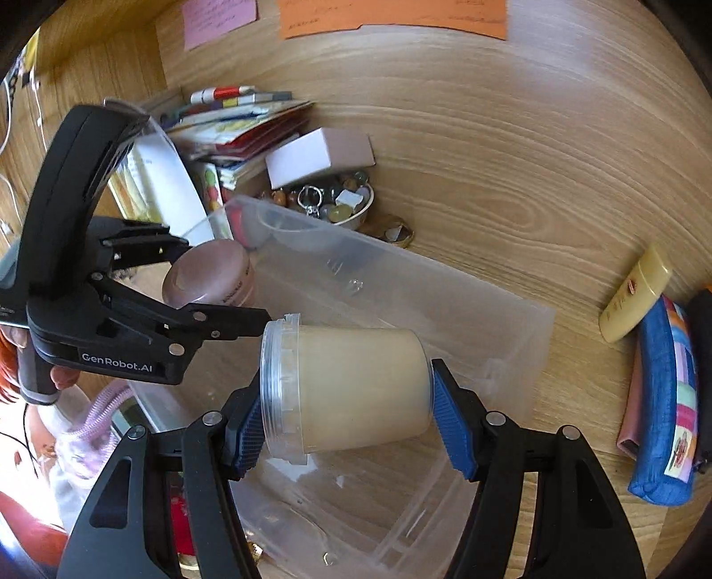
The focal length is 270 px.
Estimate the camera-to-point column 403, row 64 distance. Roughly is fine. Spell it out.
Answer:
Sixteen centimetres.
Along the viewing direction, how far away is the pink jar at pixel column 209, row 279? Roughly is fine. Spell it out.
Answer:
Thirteen centimetres.
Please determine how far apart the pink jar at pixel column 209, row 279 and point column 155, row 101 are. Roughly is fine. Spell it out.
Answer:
Thirty-six centimetres.
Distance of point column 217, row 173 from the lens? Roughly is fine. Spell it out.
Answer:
Twenty-one centimetres.
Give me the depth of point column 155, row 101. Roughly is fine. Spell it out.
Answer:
Twenty-four centimetres.
